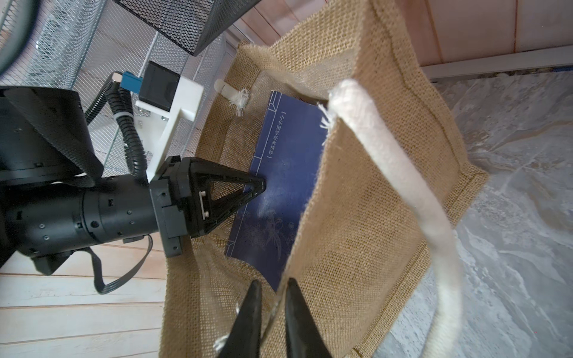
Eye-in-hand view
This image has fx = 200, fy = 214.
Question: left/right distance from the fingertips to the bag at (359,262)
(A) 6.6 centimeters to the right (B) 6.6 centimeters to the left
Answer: A

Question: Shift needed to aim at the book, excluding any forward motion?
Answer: 0.8 centimeters to the right, then 1.2 centimeters up

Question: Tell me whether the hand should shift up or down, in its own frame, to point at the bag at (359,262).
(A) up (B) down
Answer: B

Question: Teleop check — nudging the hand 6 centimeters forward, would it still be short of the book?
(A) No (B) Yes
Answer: B

